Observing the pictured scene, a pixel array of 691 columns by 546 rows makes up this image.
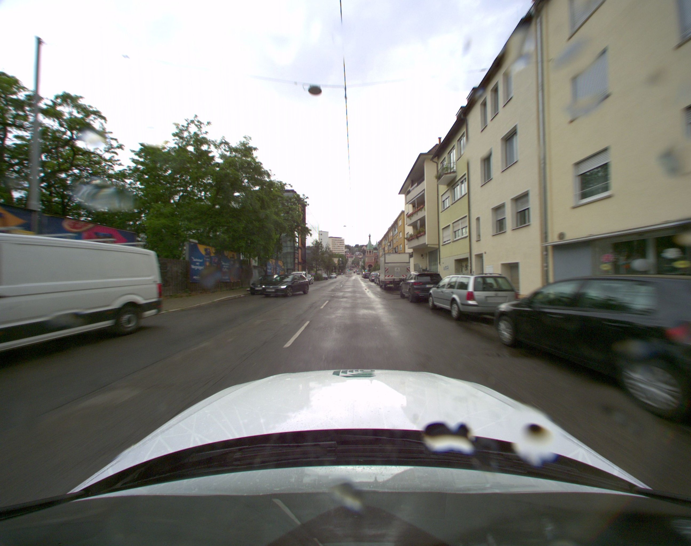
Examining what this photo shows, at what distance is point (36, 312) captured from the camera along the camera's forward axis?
15.5ft

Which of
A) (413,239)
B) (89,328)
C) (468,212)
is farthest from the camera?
(413,239)

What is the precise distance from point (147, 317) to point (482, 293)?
955cm

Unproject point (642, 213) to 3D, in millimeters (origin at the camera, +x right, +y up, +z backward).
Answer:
(7987, 1576, -7068)

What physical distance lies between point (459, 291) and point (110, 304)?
926 cm

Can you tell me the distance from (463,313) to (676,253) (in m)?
5.25

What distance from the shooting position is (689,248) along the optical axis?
240 inches

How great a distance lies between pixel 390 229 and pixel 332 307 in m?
66.8

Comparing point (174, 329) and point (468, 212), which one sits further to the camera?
point (468, 212)

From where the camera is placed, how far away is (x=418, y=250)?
33348 mm

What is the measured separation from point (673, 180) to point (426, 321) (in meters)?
6.92

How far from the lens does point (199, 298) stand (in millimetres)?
14619

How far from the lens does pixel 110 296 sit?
616 centimetres

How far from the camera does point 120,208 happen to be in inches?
1030

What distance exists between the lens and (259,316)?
9.24m

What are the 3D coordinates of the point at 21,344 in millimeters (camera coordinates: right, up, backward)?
(-5762, -1265, -4529)

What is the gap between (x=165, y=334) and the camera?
6.44 m

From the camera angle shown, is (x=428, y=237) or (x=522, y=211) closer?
(x=522, y=211)

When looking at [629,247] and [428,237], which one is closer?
[629,247]

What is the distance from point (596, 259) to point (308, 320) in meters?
9.61

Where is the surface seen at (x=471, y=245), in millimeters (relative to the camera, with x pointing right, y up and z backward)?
(7855, 1632, -16741)

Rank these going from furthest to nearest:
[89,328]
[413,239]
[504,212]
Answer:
[413,239] → [504,212] → [89,328]

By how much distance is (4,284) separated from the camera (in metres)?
4.36
